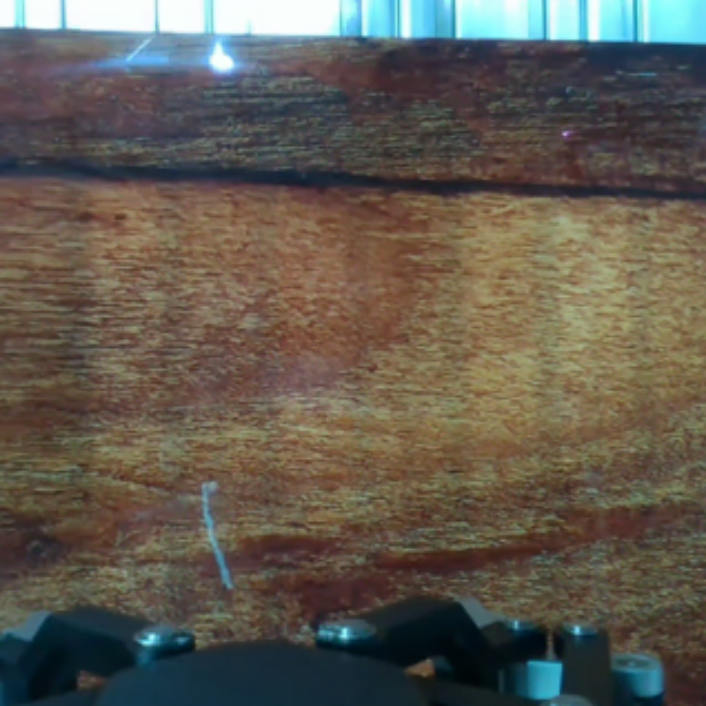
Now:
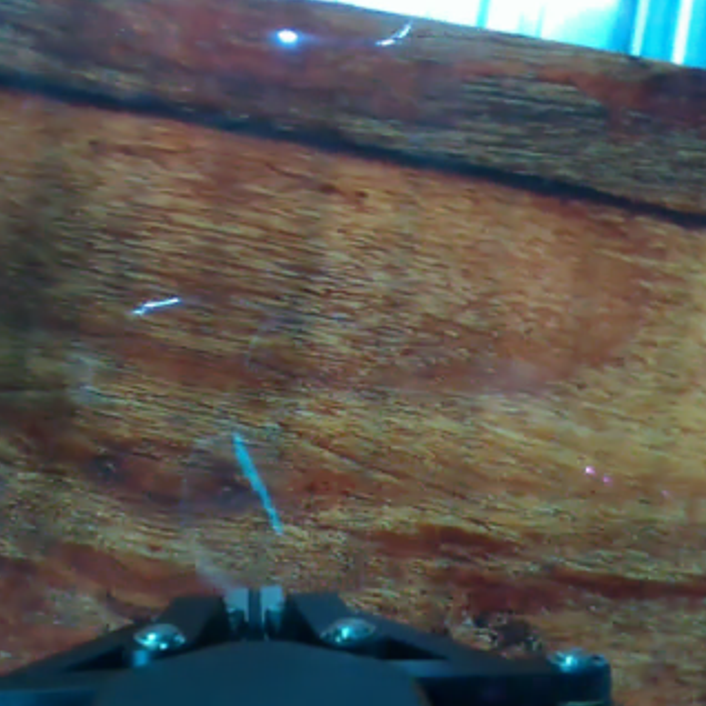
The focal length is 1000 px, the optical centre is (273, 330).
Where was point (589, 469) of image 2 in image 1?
[395, 450]
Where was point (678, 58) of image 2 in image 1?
[406, 32]
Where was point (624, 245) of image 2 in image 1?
[388, 223]
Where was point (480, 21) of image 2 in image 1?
[208, 27]
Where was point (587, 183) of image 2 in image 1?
[340, 167]
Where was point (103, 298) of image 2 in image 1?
out of view
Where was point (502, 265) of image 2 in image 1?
[273, 263]
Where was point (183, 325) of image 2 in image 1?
out of view
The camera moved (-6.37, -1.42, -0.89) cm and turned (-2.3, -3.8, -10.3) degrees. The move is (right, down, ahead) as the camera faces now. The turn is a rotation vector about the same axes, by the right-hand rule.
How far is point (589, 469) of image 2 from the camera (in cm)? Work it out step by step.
Same point in image 1: (395, 450)
Lens distortion: small
Without the rotation = (395, 450) rotated by (2.3, 3.8, 10.3) degrees = (442, 437)
Shift in x = 442 − 589 = -147 px
Pixels from centre = 442 − 273 = 169 px
Depth = (focal length × move right − pixels from centre × move ahead) ÷ shift = (1000 × (-6.37) − 169 × (-0.89)) ÷ (-147) = (-6370 − (-150.41)) ÷ (-147) = -6219.59 ÷ (-147) = 42.3 cm
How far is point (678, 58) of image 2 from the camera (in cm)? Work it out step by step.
Same point in image 1: (406, 32)
Lens distortion: small
Without the rotation = (406, 32) rotated by (2.3, 3.8, 10.3) degrees = (532, 19)
Shift in x = 532 − 678 = -146 px
Pixels from centre = 532 − 273 = 259 px
Depth = (focal length × move right − pixels from centre × move ahead) ÷ shift = (1000 × (-6.37) − 259 × (-0.89)) ÷ (-146) = (-6370 − (-230.51)) ÷ (-146) = -6139.49 ÷ (-146) = 42.1 cm
